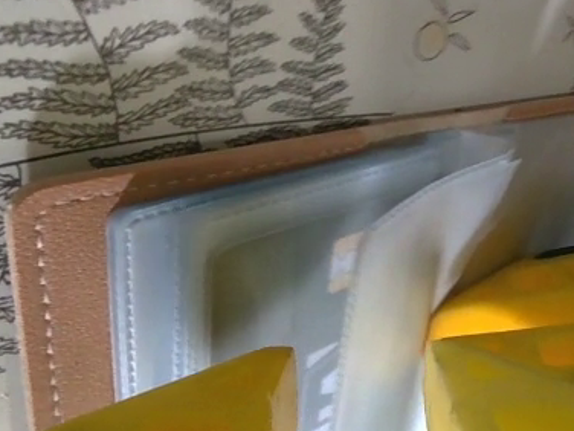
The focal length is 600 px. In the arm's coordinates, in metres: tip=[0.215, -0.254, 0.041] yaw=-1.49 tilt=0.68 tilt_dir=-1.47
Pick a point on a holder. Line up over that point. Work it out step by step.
Holder: pixel (70, 277)
Where the gripper would land: (285, 305)
Error right in the picture ≈ -0.032 m
Error up in the picture ≈ 0.021 m
Picture right, in the arm's axes = (cos(yaw), sin(yaw)) = (cos(-1.49), sin(-1.49)) = (0.081, -0.997)
Picture up, in the arm's axes = (-sin(yaw), cos(yaw)) = (0.997, 0.081)
Move = error right × picture right + error up × picture up = -0.032 × (0.081, -0.997) + 0.021 × (0.997, 0.081) = (0.018, 0.034) m
Goal = tip + move = (0.215, -0.254) + (0.018, 0.034) = (0.233, -0.220) m
Length of the move = √(0.018² + 0.034²) = 0.038 m
Lined up before the move (within 0.02 m)? 0.038 ≥ 0.02, so no
